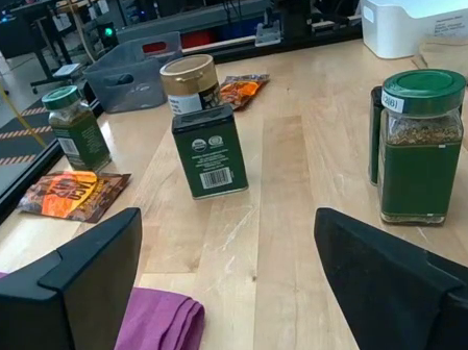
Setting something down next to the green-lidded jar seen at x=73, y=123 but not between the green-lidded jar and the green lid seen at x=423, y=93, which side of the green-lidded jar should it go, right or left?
Left
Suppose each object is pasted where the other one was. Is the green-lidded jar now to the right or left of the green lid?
Right
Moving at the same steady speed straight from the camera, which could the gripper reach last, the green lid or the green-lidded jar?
The green-lidded jar
